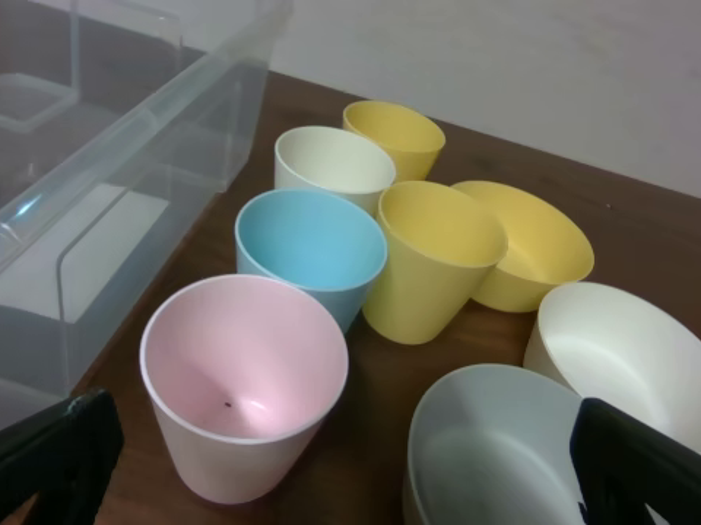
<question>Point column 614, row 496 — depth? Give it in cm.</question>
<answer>8.2 centimetres</answer>
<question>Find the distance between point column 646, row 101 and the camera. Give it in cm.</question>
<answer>54.0 centimetres</answer>
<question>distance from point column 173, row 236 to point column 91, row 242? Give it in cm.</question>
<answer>11.4 centimetres</answer>
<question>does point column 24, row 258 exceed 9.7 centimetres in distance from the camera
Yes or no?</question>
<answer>yes</answer>
